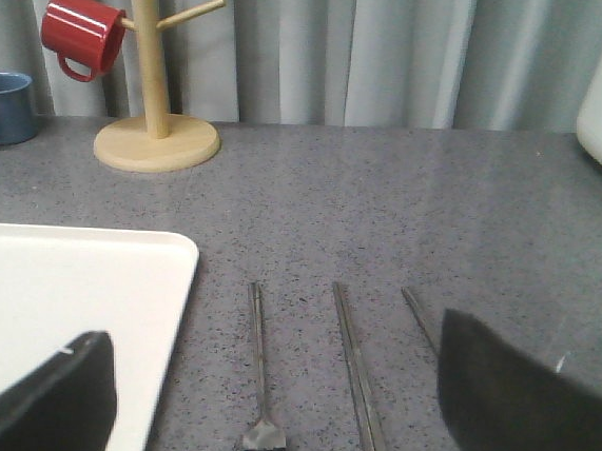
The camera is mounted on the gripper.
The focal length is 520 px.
Input: After mirroring the image left-to-right, is the tray seen at x=22, y=288 on the left or right side?
Output: right
Input: Suppose the arm on whichever side of the frame is closer handles the tray seen at x=22, y=288. Is that the right-side arm?
Output: no
